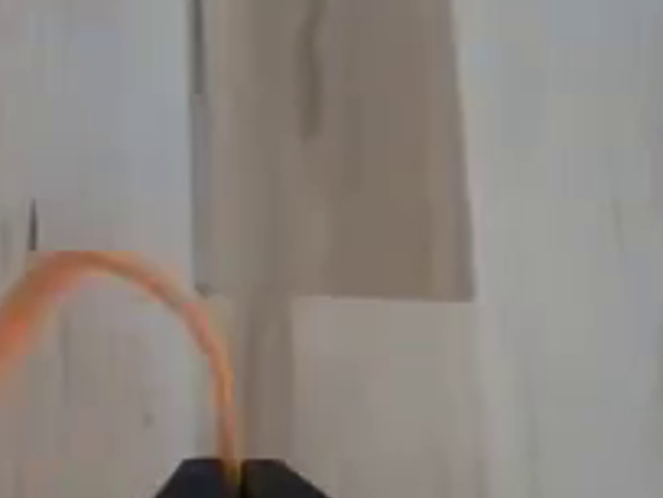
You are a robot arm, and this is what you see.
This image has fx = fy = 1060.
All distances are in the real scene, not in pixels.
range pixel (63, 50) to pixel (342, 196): 1.8 inches
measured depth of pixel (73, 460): 5.2 inches
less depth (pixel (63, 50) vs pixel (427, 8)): Pixel (63, 50)
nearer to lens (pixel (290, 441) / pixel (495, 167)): Pixel (290, 441)
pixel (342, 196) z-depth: 6.2 inches
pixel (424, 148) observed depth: 6.5 inches
